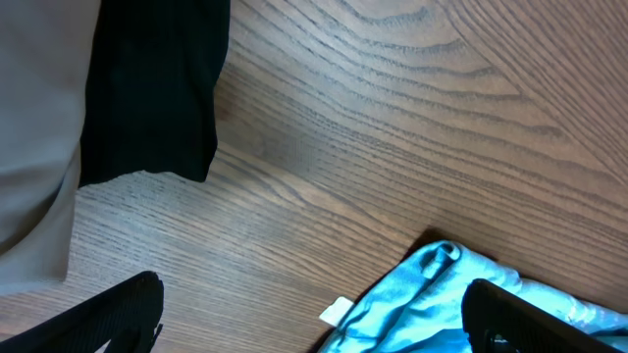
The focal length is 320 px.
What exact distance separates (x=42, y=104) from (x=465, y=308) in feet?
0.42

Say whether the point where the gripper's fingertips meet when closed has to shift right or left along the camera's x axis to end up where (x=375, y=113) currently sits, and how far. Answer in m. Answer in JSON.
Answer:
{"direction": "right", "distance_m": 0.038}

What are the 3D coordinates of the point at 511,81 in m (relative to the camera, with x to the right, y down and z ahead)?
(0.129, -0.063, 0.208)

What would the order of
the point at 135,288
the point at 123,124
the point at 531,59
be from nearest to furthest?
the point at 135,288
the point at 123,124
the point at 531,59

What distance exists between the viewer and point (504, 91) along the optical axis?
0.689ft

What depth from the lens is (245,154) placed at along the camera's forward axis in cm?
18.9

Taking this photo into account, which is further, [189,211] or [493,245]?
[493,245]

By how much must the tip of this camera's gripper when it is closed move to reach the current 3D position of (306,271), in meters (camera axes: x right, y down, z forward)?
(-0.005, 0.035, 0.138)

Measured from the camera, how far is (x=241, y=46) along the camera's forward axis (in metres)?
0.17

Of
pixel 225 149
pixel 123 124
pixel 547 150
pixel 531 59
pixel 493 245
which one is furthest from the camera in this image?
pixel 493 245

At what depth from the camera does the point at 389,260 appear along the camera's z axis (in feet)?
0.81

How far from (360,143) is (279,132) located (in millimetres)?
52

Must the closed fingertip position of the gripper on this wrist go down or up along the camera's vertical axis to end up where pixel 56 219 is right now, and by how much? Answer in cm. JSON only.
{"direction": "up", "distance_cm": 2.1}

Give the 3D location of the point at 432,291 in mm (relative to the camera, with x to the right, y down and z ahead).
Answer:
(90, 88, 243)

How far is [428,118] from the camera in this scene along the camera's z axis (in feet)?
0.68

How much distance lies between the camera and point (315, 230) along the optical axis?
221mm

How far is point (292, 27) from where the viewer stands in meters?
0.17

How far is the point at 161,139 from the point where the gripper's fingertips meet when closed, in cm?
7.8

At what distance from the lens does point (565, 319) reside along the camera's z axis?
298 mm

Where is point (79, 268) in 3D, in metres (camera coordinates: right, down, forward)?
(-0.144, 0.056, 0.194)

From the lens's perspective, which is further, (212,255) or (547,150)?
(547,150)

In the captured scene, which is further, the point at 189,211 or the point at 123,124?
the point at 189,211

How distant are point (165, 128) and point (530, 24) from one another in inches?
8.58

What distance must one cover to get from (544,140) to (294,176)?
0.614 ft

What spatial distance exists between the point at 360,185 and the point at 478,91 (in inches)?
3.85

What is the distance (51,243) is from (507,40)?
0.810 feet

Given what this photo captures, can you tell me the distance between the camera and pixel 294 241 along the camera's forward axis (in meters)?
0.22
